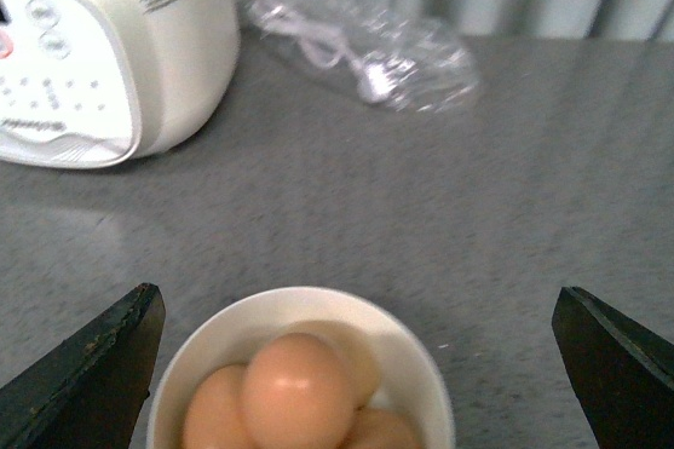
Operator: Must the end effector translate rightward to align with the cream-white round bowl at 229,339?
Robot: No.
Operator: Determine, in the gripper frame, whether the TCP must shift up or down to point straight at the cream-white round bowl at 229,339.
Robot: The gripper should go down.
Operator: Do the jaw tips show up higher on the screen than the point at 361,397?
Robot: Yes.
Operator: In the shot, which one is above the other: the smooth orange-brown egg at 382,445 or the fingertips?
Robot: In the shot, the fingertips are above the smooth orange-brown egg at 382,445.
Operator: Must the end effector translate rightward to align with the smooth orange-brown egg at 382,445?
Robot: Yes.
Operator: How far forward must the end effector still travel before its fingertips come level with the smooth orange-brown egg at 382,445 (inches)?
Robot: Approximately 1.4 in.
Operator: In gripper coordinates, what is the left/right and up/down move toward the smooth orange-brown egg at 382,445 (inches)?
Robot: Go 0.8 in right and 4.3 in down.
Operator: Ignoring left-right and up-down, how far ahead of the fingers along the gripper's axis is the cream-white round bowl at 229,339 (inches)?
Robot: Still 3.3 in.
